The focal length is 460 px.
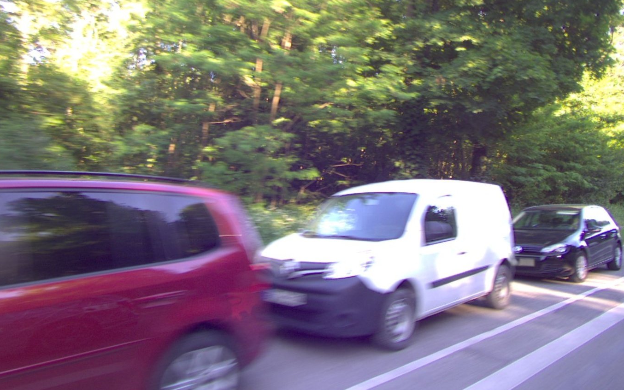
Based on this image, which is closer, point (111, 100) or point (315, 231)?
point (315, 231)

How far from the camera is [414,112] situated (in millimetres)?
18234

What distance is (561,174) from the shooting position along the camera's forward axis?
89.6 feet

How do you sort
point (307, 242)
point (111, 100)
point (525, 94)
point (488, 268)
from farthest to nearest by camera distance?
point (111, 100)
point (525, 94)
point (488, 268)
point (307, 242)

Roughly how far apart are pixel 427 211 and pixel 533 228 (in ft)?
14.8

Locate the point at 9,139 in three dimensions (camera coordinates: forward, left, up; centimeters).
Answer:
(957, 668, 118)

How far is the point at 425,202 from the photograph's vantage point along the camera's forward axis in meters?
5.41

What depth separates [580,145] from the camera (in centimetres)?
2711

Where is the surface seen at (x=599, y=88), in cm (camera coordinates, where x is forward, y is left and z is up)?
(3465, -2045, 735)

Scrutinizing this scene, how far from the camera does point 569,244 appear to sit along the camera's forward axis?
898 centimetres

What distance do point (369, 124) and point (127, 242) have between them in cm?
1537

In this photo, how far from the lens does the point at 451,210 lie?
6.11 metres

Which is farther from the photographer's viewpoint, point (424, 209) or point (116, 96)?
point (116, 96)

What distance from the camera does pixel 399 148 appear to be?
1834 cm

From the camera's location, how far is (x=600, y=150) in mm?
30230

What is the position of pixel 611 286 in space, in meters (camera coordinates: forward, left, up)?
(8.43, -5.18, -1.53)

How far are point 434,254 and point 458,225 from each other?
2.96 ft

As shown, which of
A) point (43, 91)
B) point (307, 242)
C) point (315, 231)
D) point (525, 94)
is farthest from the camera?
point (525, 94)

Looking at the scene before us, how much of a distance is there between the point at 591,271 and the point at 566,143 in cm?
1926

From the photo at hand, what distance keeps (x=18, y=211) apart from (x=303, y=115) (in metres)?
12.2

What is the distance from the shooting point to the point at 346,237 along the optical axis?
516 centimetres

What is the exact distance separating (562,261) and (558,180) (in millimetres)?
24746

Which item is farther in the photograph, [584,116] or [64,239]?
[584,116]
